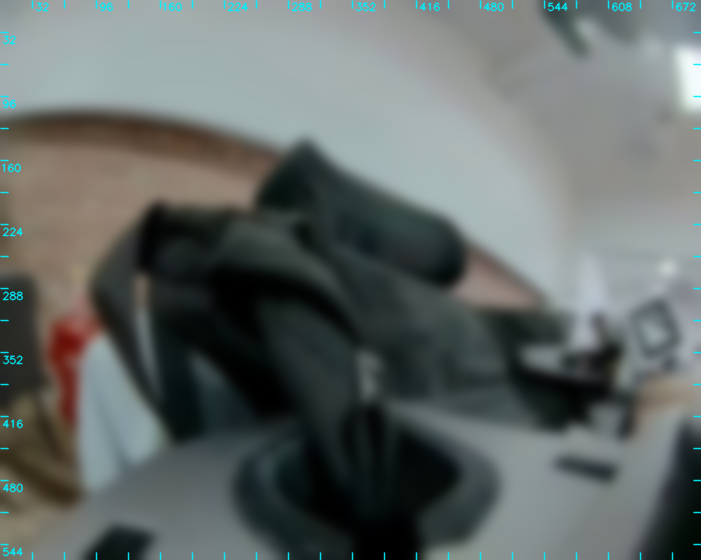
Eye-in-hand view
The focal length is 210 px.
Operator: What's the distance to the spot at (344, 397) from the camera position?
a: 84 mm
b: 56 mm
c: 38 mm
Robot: a
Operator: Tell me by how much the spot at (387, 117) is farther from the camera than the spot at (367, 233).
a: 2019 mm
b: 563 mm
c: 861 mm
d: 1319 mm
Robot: b
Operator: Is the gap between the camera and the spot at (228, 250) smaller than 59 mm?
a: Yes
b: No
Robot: b
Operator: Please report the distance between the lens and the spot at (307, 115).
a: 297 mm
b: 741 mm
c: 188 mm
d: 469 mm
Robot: b
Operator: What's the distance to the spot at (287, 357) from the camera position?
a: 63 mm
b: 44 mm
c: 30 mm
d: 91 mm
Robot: d
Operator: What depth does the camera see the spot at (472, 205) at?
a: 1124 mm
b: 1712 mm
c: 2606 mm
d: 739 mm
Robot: a
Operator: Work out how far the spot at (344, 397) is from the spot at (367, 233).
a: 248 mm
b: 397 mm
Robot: a
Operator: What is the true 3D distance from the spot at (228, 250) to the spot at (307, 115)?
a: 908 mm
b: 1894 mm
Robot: a
